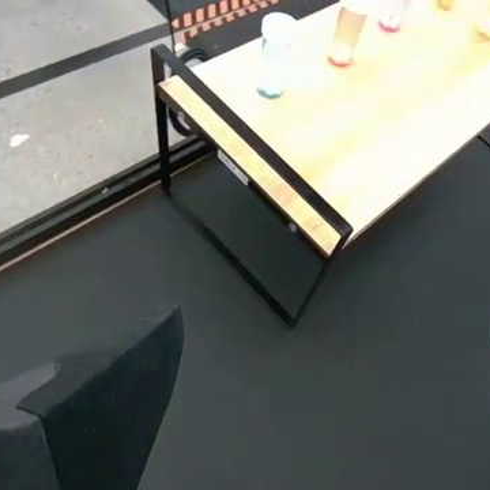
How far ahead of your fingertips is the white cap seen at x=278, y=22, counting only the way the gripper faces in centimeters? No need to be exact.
About 26 centimetres along the axis.

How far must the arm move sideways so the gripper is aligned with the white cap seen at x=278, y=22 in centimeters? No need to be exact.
Close to 2 centimetres to the left.

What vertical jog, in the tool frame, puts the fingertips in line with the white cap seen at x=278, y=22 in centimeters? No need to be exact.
Just 10 centimetres up.

